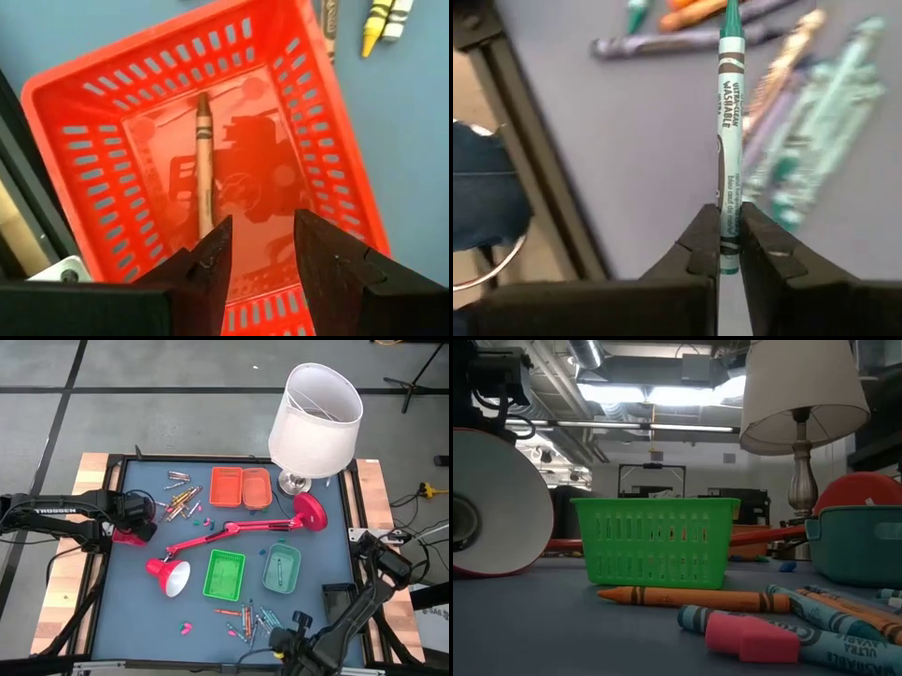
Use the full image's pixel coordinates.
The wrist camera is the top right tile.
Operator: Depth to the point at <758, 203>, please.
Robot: The point at <758, 203> sits about 0.150 meters away.
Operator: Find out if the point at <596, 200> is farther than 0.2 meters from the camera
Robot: No.
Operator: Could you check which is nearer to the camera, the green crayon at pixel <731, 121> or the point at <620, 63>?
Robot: The green crayon at pixel <731, 121> is closest.
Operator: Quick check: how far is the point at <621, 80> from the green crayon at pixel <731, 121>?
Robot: That's roughly 0.077 meters.
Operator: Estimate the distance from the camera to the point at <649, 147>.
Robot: 0.153 meters.
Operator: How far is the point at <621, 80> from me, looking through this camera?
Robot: About 0.153 meters.
